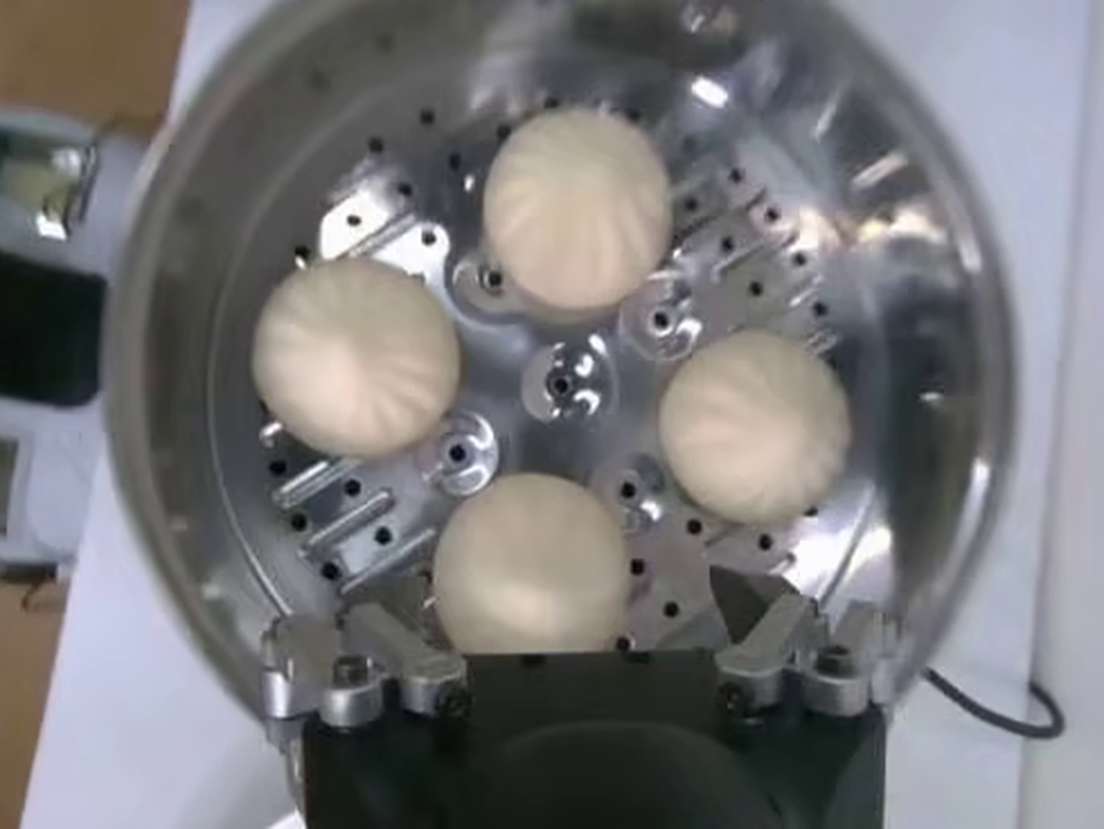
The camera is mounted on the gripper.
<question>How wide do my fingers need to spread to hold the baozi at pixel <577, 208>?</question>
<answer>7.1 cm</answer>
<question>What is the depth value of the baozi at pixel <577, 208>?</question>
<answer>26.8 cm</answer>
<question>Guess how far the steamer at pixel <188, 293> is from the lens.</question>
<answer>26.3 cm</answer>
